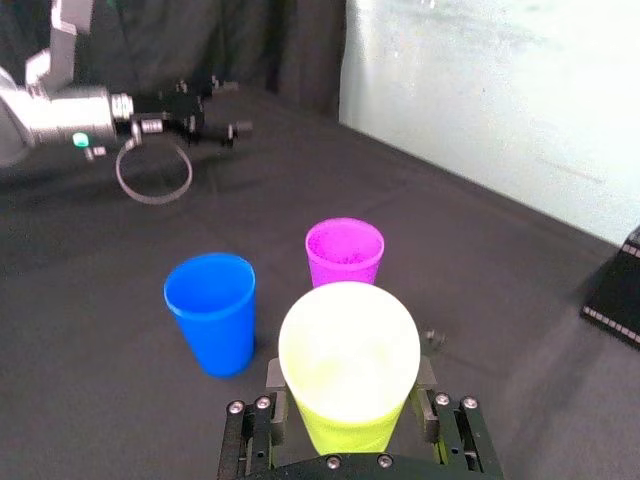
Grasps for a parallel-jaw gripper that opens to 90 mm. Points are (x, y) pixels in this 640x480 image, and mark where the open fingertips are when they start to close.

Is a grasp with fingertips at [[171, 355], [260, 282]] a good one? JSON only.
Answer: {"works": true}

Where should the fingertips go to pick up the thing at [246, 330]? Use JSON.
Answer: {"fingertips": [[158, 326], [270, 298]]}

